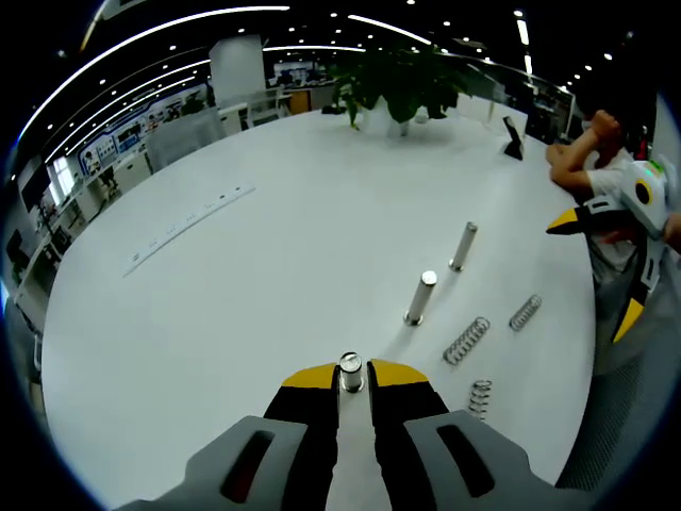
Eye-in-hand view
Operator: In this picture, how far from the camera is point (x=282, y=138)?
Robot: Approximately 603 mm.
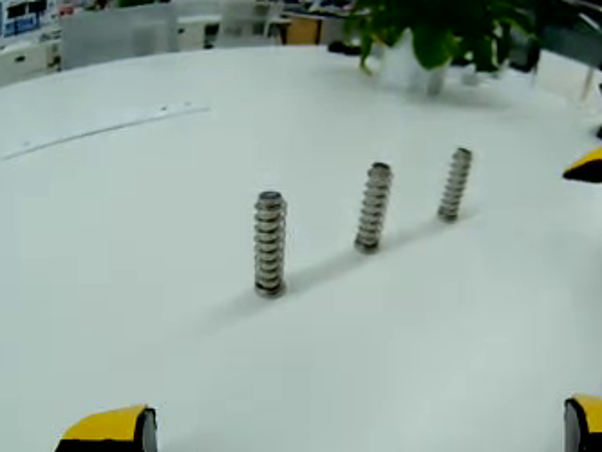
Operator: In this picture, how far from the camera is point (x=507, y=160)?
Robot: Approximately 428 mm.
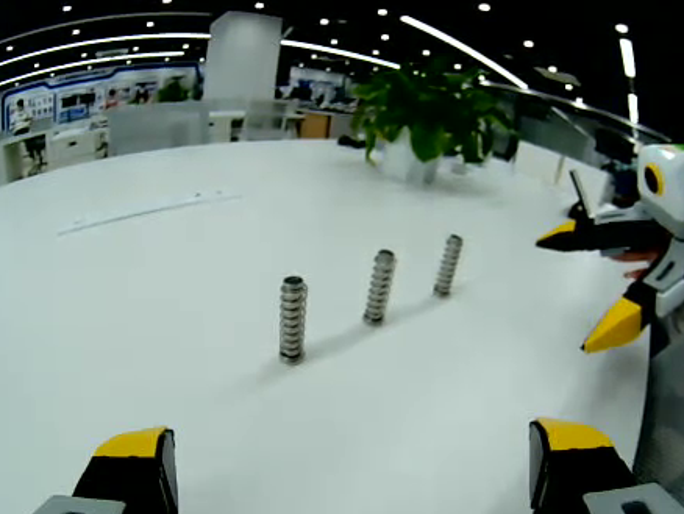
Operator: In this picture, how far from the camera is point (x=333, y=425)?
Robot: Approximately 166 mm.
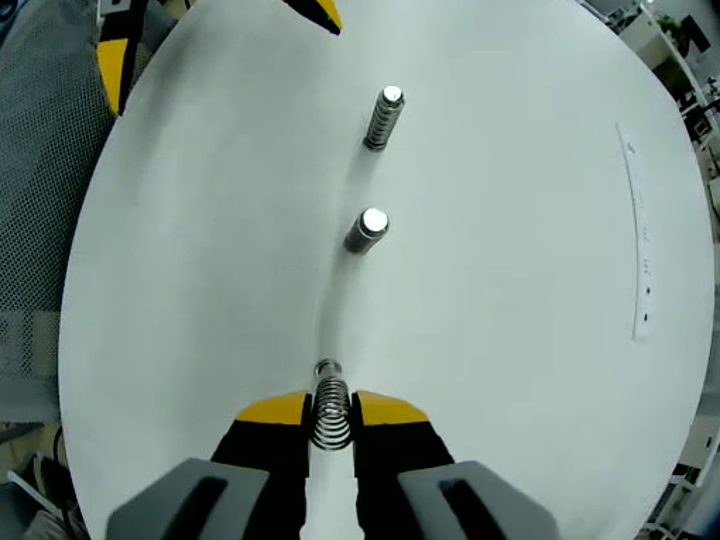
Operator: In this picture, how far from the camera is point (x=445, y=148)?
Robot: Approximately 211 mm.
